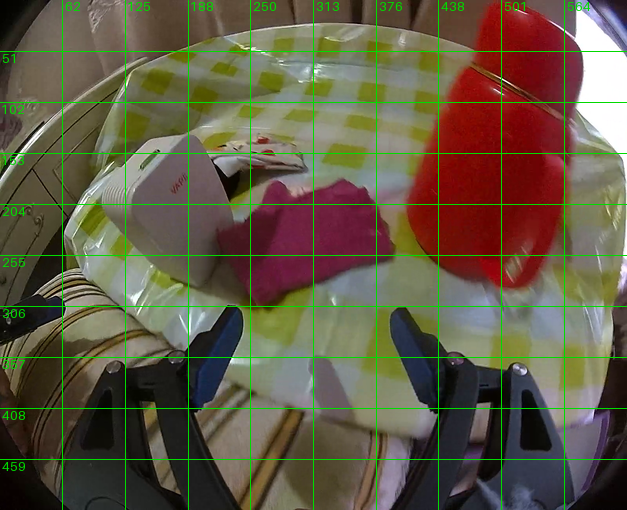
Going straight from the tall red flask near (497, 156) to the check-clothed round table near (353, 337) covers 164 millimetres.
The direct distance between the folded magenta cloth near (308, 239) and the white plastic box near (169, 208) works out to 118 millimetres.
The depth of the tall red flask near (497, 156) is 112 millimetres.
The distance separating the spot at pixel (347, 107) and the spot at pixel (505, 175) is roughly 365 millimetres.
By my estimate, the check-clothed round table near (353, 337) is 175 millimetres from the camera.
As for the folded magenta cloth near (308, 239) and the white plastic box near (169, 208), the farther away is the folded magenta cloth.
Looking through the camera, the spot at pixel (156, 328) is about 182 millimetres away.
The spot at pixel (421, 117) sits 374 millimetres from the camera.
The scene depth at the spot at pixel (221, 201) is 202 millimetres.
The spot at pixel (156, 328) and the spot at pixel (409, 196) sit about 282 millimetres from each other.
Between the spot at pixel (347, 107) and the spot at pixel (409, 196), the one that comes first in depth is the spot at pixel (409, 196).
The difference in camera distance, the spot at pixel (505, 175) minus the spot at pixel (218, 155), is -133 millimetres.
